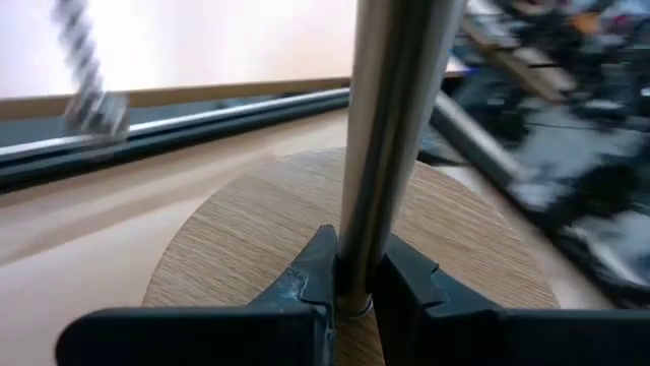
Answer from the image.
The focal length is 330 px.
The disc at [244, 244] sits 0.130 m from the camera.
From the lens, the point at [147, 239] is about 0.269 m away.
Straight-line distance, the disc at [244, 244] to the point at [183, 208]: 0.197 m.
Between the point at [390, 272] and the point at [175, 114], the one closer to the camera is the point at [390, 272].
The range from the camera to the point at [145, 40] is 0.442 m.
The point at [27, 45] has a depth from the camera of 0.350 m.
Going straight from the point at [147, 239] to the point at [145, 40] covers 0.313 m.
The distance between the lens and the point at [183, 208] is 0.300 m.
